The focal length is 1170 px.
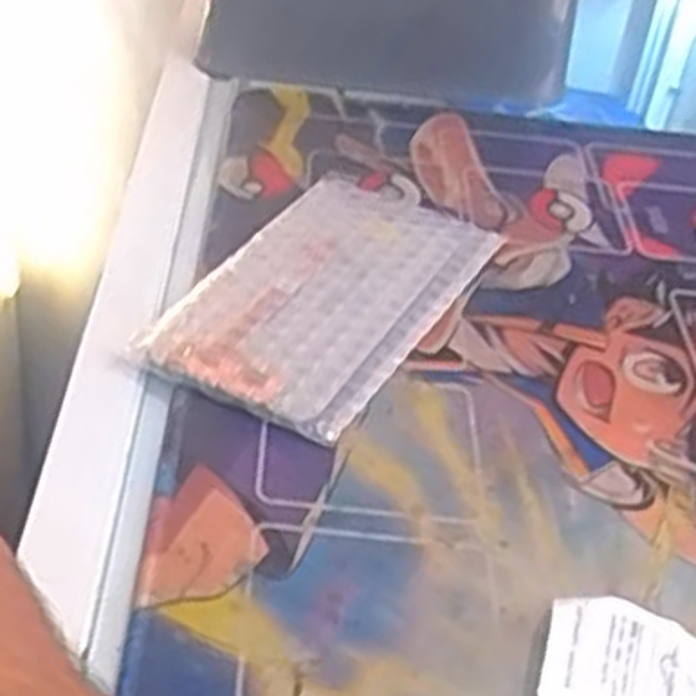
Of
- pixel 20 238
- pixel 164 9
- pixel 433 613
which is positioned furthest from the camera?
pixel 20 238

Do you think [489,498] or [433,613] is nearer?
[433,613]

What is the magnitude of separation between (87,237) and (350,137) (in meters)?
0.58

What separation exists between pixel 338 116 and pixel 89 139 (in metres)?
0.50

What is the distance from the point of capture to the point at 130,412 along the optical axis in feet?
1.37

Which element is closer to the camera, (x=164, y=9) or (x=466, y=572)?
(x=466, y=572)

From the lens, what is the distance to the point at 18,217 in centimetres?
108.2

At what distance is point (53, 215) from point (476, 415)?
75.4cm

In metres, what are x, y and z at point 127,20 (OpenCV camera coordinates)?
(-0.189, -0.278, 1.005)

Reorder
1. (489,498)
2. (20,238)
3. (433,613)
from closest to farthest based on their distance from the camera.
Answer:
(433,613), (489,498), (20,238)

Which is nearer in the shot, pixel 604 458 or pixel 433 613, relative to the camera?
pixel 433 613

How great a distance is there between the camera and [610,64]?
3.412 ft

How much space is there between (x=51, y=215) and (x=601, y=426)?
30.39 inches

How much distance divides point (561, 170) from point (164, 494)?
30.6cm

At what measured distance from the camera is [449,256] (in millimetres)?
501

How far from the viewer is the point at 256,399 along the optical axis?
1.366 feet

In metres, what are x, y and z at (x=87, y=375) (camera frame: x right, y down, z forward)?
(-0.098, 0.010, 0.431)

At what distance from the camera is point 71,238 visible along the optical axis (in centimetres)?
111.4

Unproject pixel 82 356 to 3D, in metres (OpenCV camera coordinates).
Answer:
(-0.101, 0.003, 0.436)

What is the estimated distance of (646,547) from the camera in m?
0.39

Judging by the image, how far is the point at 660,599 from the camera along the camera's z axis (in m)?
0.36

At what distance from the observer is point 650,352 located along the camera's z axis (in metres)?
0.47

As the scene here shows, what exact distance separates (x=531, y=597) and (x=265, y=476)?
96mm
